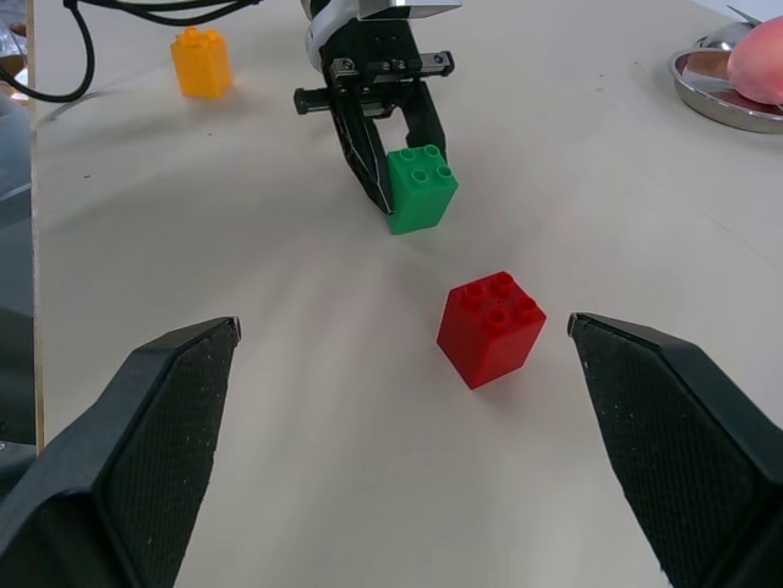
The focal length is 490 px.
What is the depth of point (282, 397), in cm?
21.6
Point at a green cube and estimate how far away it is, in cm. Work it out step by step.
Pixel: (425, 184)
Opposite edges: (414, 148), (426, 228)
Size in pixels = √((426 − 414)² + (228 − 148)²) = 81 px
Real size ≈ 4.7 cm
Distance from the camera = focal length × real size / size in pixels = 490 × 4.7 / 81 = 28.4 cm
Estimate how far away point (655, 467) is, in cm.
7.3
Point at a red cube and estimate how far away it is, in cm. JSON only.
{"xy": [493, 324], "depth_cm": 19.6}
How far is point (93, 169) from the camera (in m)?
0.312
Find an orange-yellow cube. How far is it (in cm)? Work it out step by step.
Pixel: (200, 54)
Opposite edges: (175, 67), (228, 58)
Size in pixels = √((228 − 175)² + (67 − 58)²) = 54 px
Real size ≈ 4.0 cm
Distance from the camera = focal length × real size / size in pixels = 490 × 4.0 / 54 = 36.3 cm
